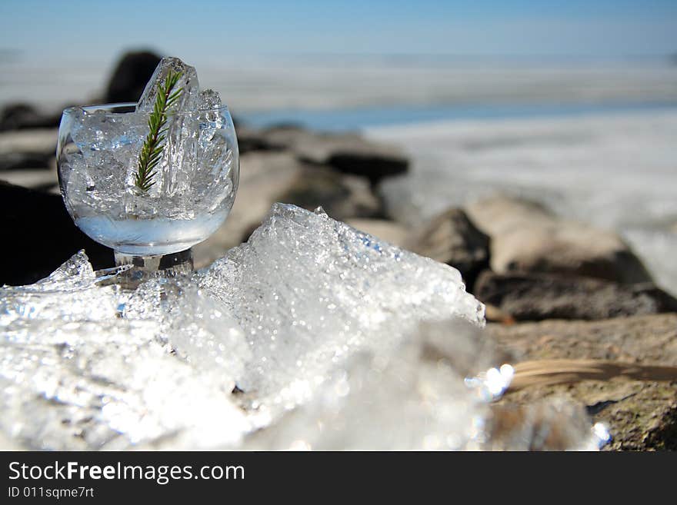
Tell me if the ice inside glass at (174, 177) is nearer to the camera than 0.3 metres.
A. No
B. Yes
A. No
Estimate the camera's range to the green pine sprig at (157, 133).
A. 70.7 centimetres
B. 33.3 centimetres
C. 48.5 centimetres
C. 48.5 centimetres
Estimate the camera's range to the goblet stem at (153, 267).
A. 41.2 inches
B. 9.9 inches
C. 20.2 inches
C. 20.2 inches
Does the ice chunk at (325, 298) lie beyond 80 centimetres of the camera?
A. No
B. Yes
A. No
